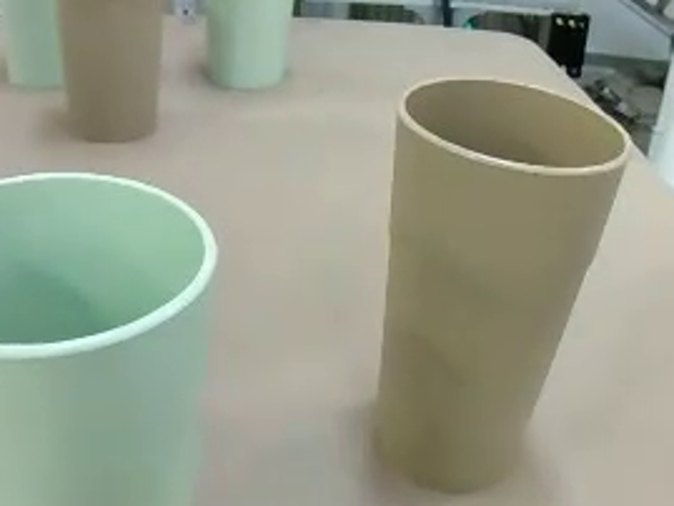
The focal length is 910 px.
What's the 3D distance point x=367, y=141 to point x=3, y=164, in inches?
11 inches
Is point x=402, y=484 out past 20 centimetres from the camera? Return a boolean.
true
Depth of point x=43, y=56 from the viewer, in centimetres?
73 centimetres
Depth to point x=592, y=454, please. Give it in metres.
0.41 metres
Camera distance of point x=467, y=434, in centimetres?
36 centimetres
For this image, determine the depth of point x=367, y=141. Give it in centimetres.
70 centimetres
